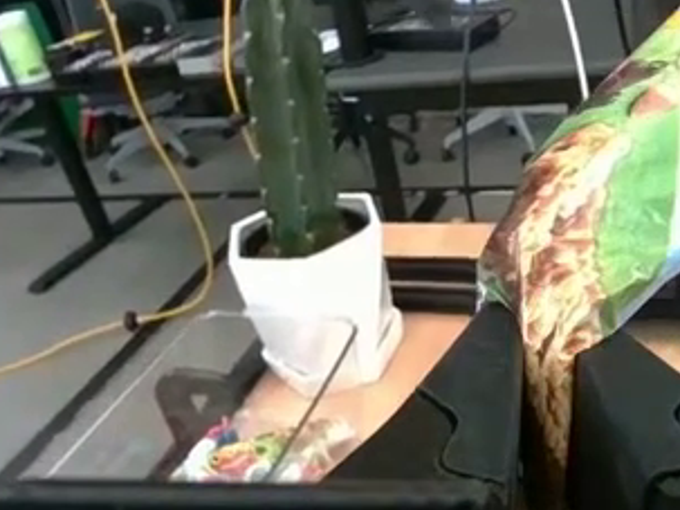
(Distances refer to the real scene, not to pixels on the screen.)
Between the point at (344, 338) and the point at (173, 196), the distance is 328.5 centimetres.
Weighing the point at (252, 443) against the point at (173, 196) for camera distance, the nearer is the point at (252, 443).
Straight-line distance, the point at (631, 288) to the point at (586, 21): 100.0 centimetres.
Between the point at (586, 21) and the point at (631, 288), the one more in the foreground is the point at (631, 288).
